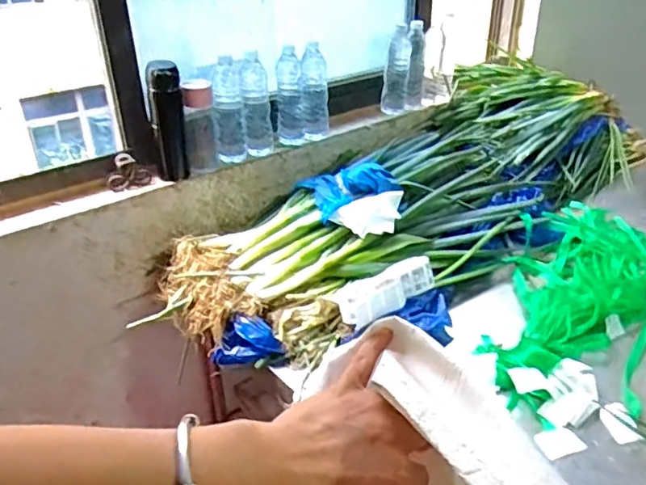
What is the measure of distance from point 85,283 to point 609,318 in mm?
996

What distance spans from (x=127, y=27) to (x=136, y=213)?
1.142ft

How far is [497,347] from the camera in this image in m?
0.973

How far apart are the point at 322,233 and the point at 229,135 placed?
0.306 meters

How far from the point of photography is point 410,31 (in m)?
1.415

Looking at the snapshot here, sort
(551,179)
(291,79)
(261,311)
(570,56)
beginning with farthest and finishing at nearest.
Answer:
1. (570,56)
2. (551,179)
3. (291,79)
4. (261,311)

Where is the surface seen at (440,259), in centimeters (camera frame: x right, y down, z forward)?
(23.4, 3.5, 112.4)

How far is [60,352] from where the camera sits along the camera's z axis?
1.131 m

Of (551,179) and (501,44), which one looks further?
(501,44)

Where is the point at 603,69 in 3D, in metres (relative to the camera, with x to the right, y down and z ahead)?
(1.171, -0.720, 2.352)

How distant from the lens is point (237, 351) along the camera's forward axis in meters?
0.989

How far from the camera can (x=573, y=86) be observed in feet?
5.720

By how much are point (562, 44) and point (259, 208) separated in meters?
1.582

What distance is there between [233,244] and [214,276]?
0.283ft

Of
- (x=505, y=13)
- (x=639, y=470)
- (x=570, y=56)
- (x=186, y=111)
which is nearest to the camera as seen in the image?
(x=639, y=470)

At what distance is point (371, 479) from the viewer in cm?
30.9

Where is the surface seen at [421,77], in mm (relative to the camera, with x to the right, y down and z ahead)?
(257, -432, 1476)

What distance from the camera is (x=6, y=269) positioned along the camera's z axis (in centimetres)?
101.6

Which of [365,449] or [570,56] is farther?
[570,56]

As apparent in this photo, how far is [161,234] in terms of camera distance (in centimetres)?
117.2

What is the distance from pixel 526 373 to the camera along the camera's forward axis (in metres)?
0.872

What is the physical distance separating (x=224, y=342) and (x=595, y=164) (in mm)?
1210
